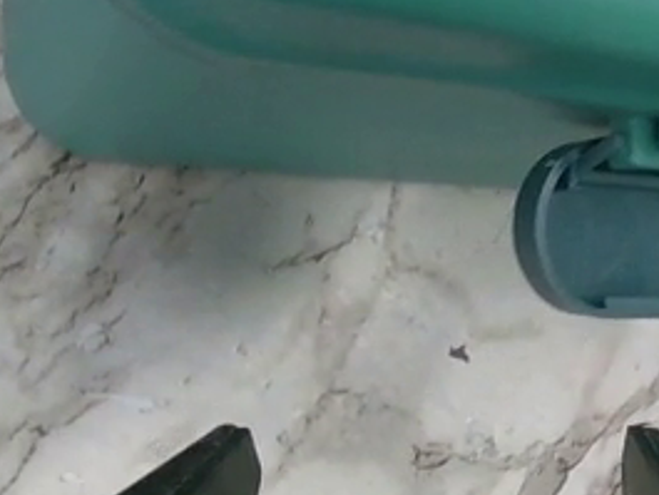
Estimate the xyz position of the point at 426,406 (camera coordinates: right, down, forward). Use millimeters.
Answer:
(29, 48, 288)

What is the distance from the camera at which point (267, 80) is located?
0.529ft

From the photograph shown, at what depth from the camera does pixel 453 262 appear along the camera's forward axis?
0.967ft

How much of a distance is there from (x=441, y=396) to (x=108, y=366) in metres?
0.096

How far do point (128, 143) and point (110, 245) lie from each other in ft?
0.132

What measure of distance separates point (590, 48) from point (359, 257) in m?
0.151

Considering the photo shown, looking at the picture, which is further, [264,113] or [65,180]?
[65,180]

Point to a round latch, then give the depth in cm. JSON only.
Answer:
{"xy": [620, 227], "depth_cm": 18.6}

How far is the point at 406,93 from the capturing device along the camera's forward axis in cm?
16.6

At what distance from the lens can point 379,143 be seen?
220 millimetres

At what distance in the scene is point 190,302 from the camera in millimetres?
264

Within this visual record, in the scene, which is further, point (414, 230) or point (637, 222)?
point (414, 230)

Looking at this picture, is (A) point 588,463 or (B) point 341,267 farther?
(A) point 588,463

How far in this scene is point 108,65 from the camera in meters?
0.169

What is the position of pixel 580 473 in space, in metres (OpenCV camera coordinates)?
(0.082, 0.074, 0.308)

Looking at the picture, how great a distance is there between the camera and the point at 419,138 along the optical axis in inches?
8.27

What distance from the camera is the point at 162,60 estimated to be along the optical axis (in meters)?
0.154
